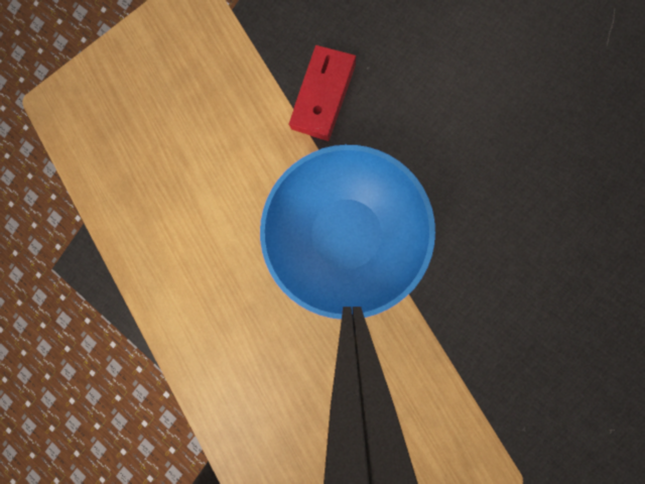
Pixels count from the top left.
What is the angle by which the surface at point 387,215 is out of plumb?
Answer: about 58°
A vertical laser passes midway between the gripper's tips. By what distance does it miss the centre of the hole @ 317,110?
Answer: about 6 inches
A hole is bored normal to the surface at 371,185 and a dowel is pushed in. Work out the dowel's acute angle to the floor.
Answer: about 52°
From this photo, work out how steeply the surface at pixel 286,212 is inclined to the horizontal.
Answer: about 48°
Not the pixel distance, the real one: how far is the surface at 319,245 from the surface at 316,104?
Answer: about 5 inches
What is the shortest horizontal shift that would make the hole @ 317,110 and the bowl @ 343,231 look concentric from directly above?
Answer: about 4 inches
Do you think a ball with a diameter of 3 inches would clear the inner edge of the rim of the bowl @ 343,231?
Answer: yes
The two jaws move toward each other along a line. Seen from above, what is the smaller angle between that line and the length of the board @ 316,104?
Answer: about 70°
